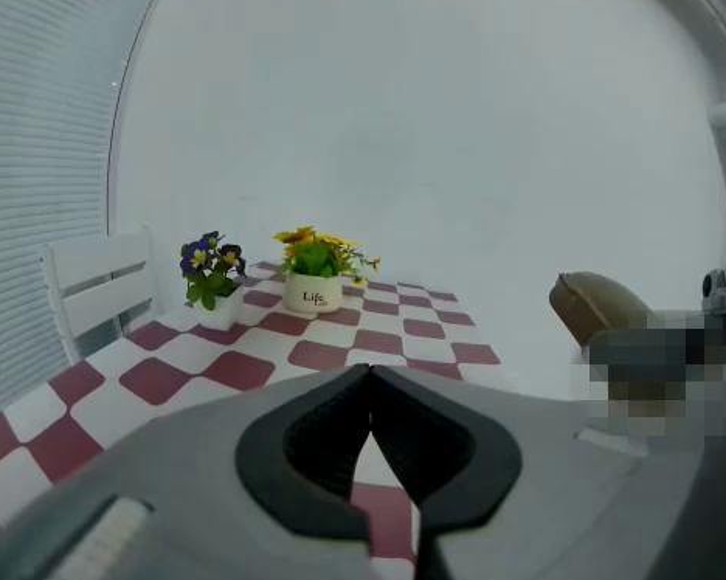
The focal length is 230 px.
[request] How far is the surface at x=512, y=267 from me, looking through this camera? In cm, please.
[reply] 70.5 centimeters
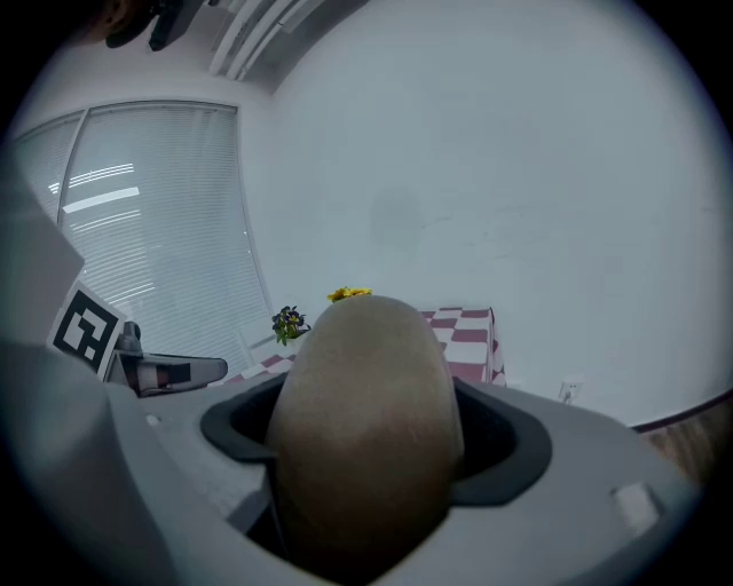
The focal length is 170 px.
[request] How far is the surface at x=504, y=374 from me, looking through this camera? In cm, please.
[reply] 51.8 centimeters
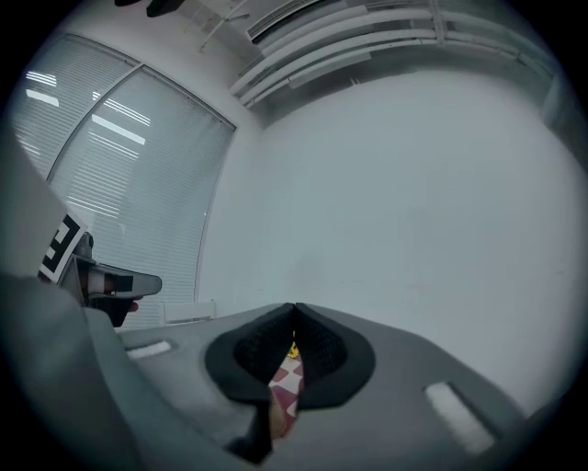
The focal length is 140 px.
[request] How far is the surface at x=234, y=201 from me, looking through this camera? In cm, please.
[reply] 104.7 centimeters
